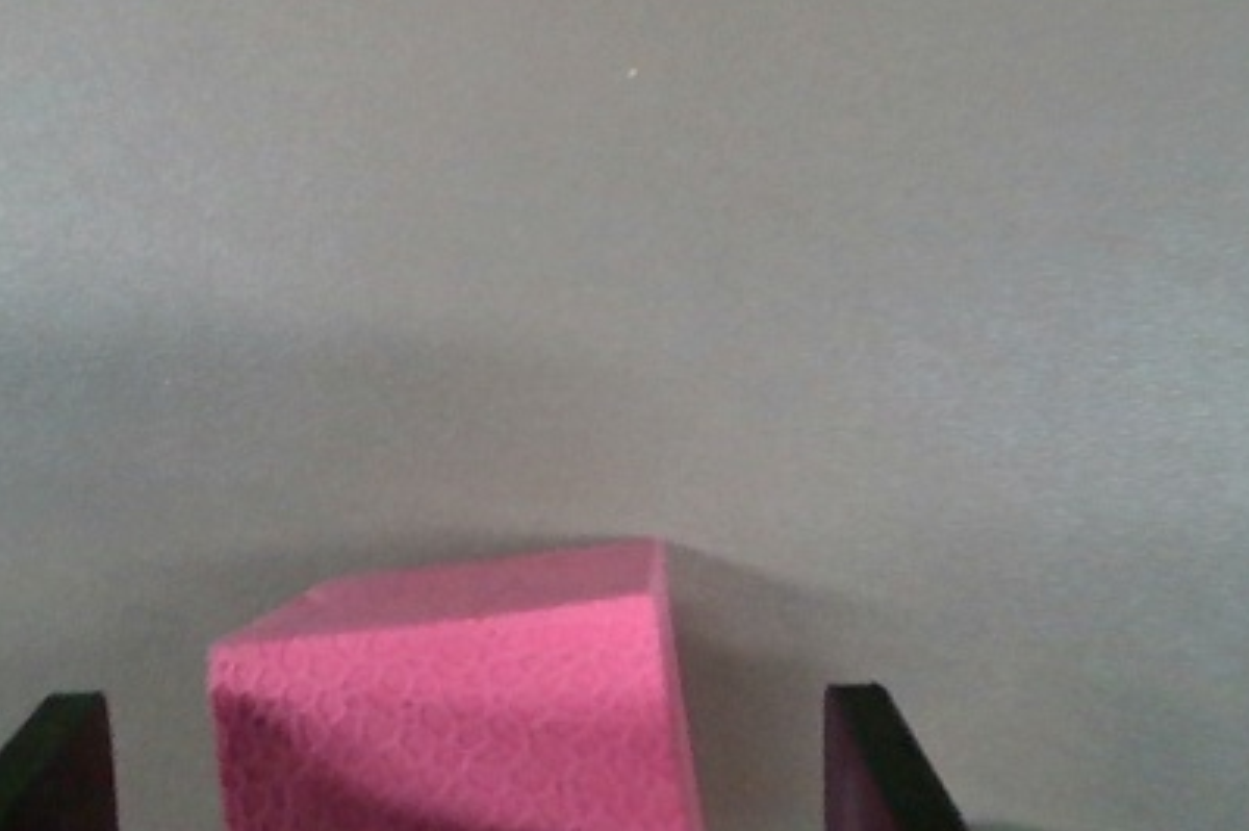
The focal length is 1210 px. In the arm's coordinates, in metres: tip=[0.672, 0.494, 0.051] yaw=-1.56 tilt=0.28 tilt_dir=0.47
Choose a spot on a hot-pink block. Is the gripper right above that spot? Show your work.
Hot-pink block: pixel (466, 826)
Spot straight below the gripper: (470, 704)
Error right in the picture ~ 0.001 m
Error up in the picture ~ -0.014 m
Picture right, in the arm's axes = (cos(yaw), sin(yaw)) = (cos(-1.56), sin(-1.56)) = (0.011, -1.000)
Picture up, in the arm's axes = (-sin(yaw), cos(yaw)) = (1.000, 0.011)
Move = error right * picture right + error up * picture up = 0.001 * (0.011, -1.000) + (-0.014) * (1.000, 0.011) = (-0.014, -0.001) m
Target = tip + move = (0.672, 0.494) + (-0.014, -0.001) = (0.658, 0.493) m
Length of the move = sqrt((-0.014)**2 + (-0.001)**2) = 0.014 m
Lined up (within 0.02 m)? 0.014 < 0.02, so yes
